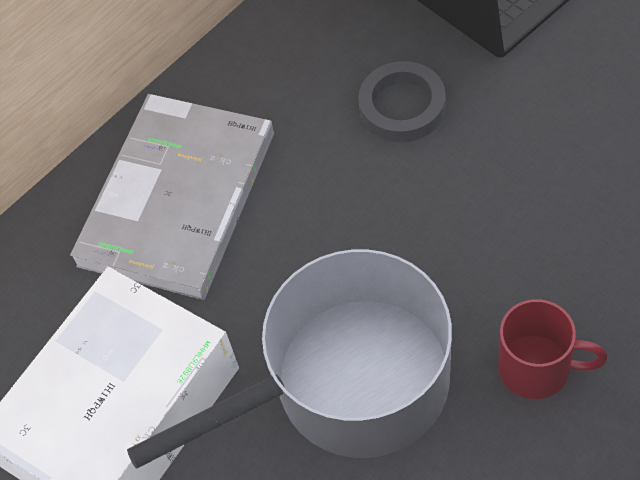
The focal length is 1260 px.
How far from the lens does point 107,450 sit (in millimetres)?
1308

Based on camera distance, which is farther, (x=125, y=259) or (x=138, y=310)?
(x=125, y=259)

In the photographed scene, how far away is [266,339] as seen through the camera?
134.2 centimetres

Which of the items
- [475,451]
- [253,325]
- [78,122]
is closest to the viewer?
[475,451]

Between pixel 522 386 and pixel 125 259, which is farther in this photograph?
pixel 125 259

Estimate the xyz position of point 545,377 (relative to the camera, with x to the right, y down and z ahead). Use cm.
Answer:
(24.0, 14.6, 134.1)

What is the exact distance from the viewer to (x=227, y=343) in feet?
4.536

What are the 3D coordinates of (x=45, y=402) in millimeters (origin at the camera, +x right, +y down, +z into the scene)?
(-292, 173, 1342)

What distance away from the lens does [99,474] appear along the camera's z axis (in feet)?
4.249

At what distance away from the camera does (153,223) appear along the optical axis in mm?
1523

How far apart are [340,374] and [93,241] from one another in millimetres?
345

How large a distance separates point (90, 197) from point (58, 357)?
0.929 ft

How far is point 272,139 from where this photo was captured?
160.3 centimetres

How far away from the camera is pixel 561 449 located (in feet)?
4.458

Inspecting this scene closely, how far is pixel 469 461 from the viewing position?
4.470ft

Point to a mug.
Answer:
[540, 344]

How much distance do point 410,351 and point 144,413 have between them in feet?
1.021

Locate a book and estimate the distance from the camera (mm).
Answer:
(174,195), 1540 mm

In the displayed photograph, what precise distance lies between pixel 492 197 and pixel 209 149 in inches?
13.96
